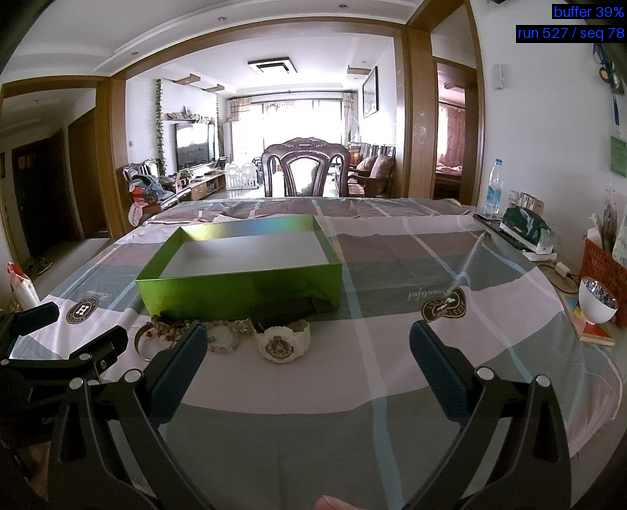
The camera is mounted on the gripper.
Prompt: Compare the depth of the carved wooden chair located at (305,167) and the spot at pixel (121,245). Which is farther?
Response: The carved wooden chair located at (305,167).

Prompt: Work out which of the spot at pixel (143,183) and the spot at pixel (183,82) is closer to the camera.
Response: The spot at pixel (143,183).

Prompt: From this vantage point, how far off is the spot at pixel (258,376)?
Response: 0.7 ft.

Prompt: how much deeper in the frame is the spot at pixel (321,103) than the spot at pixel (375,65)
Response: 6.0 ft.

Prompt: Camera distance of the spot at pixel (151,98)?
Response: 8.3 ft.

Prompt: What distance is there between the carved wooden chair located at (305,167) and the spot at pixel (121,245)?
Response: 2.9 ft.

